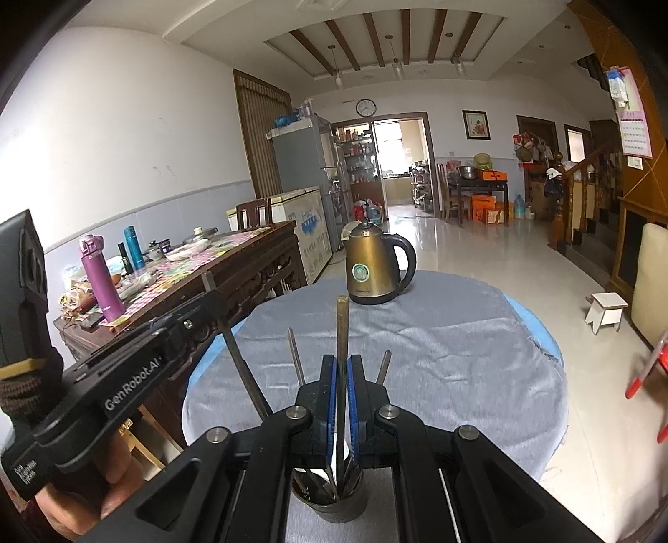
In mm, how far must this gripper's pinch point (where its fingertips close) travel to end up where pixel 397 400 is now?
327

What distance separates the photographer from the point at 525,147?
313.2 centimetres

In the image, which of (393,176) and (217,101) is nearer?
(217,101)

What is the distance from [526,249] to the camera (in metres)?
2.384

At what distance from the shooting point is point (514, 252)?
236.0cm

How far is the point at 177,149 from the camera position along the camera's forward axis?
1.432 meters

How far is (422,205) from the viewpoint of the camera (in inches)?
180.01

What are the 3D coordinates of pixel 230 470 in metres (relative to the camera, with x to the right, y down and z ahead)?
(-0.033, 0.054, 0.060)

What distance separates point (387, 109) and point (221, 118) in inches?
121.69

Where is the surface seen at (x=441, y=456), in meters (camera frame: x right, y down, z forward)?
(0.032, 0.050, 0.063)

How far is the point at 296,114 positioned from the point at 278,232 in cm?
257.1

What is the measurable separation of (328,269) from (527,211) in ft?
12.311

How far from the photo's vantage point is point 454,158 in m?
3.732

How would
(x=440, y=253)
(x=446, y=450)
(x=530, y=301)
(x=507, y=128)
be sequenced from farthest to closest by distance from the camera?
(x=507, y=128)
(x=440, y=253)
(x=530, y=301)
(x=446, y=450)

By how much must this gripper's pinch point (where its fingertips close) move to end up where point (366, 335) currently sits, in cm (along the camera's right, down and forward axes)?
(6.4, 5.9, 46.1)

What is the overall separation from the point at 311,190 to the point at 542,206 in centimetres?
395.7

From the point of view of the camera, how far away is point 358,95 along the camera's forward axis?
3.565 m

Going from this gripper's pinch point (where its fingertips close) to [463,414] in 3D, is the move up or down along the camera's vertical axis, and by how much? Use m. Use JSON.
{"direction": "down", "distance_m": 0.156}

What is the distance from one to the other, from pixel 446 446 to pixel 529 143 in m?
5.351

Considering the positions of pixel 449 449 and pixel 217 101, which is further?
pixel 217 101

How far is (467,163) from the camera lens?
12.007 ft

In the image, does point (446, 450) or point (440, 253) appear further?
point (440, 253)

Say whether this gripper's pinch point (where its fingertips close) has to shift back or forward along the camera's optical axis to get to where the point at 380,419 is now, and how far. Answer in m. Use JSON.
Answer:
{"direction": "back", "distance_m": 0.053}

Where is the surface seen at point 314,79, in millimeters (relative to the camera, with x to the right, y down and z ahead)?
(-381, -3385, 2980)

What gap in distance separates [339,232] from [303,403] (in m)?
3.273

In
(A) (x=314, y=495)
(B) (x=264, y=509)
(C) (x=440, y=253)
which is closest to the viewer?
(B) (x=264, y=509)

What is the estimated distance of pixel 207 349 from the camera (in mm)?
629
